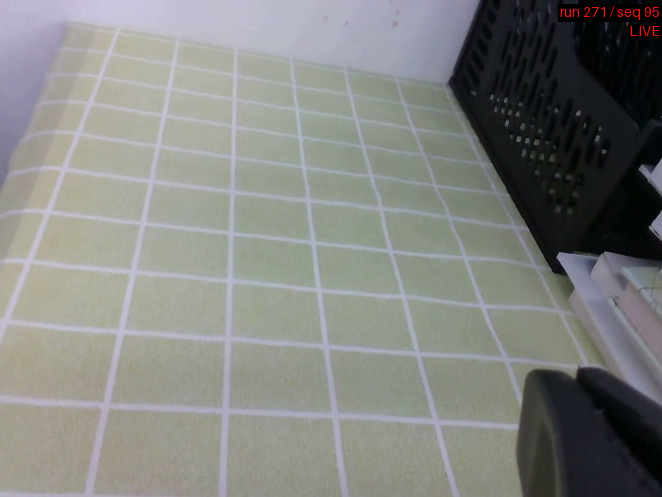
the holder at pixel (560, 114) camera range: 437 mm.
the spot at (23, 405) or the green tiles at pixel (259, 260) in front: The spot at (23, 405).
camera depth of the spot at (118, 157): 408 mm.
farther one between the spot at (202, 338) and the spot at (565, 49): The spot at (565, 49).
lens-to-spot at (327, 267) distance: 371 mm.
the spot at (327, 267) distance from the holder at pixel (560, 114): 202 mm.
